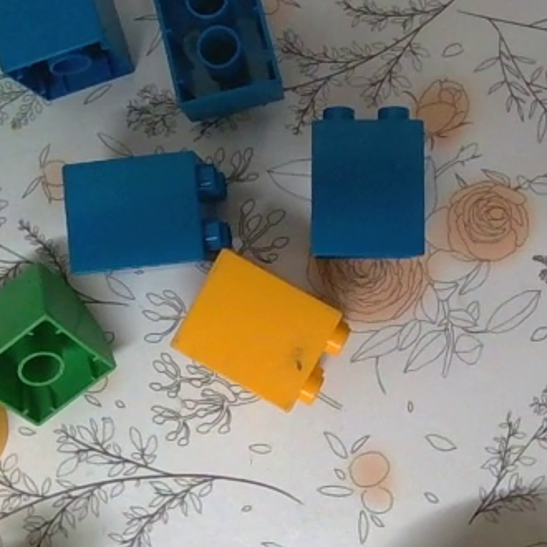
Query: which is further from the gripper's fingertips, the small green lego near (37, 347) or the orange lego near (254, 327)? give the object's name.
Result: The small green lego
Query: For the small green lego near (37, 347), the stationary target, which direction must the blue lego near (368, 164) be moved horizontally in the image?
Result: Left
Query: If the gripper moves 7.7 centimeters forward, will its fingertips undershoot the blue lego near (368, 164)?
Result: Yep
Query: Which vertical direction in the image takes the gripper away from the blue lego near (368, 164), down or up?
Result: Down
